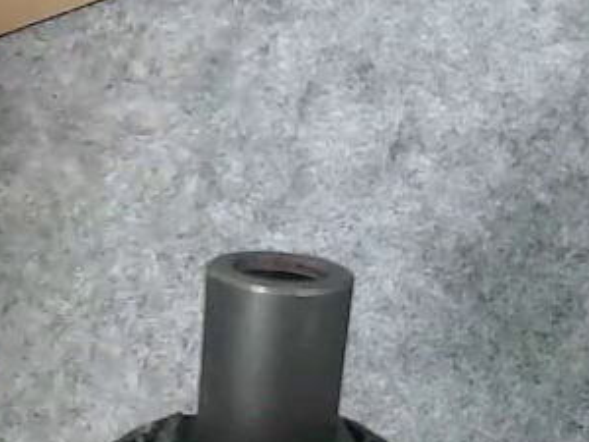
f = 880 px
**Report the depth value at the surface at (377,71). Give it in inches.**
10 inches

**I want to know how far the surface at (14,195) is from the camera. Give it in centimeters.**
26 centimeters

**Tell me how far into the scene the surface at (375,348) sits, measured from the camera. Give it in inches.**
9 inches

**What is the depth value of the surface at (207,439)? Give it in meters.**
0.12 meters

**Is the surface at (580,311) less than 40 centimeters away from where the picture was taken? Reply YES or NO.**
YES

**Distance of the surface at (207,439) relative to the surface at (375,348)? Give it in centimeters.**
10 centimeters

